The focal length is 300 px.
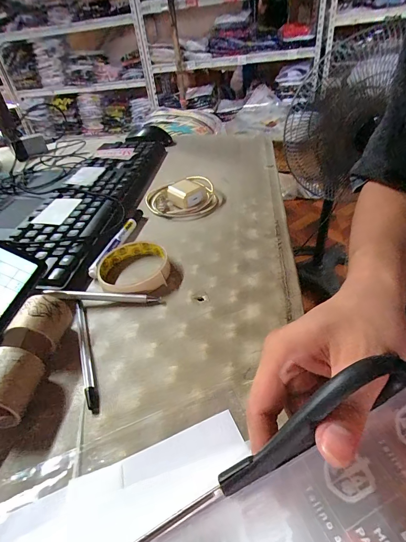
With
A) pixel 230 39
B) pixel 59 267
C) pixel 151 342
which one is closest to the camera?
pixel 151 342

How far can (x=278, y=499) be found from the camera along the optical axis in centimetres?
13.9

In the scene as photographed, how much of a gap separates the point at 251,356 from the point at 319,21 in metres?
2.793

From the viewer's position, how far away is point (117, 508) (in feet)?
0.541

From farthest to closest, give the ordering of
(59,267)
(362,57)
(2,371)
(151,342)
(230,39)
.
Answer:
(230,39)
(362,57)
(59,267)
(151,342)
(2,371)

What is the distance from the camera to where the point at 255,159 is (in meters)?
0.599

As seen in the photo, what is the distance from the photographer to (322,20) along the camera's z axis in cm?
215.2

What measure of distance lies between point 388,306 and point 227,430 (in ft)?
0.420

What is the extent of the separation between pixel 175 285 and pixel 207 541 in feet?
0.738

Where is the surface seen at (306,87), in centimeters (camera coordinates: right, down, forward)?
(81.8, -145.5, 238.1)

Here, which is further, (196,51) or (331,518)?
(196,51)

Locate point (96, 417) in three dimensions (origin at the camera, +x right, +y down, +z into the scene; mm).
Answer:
(-79, 109, 223)

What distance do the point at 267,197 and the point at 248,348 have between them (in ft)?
0.931

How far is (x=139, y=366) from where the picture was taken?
0.256m

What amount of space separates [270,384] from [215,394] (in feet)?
0.235

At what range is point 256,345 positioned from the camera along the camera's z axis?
25.4 centimetres

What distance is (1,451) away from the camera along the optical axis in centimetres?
21.1

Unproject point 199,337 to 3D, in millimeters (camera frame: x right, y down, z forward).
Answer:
(-3, 60, 271)

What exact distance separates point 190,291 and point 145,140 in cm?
47.5

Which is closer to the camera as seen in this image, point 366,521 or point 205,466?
point 366,521

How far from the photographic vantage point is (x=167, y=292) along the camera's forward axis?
0.325 metres

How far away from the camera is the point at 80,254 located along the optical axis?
36.4 centimetres

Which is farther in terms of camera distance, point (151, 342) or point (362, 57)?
point (362, 57)
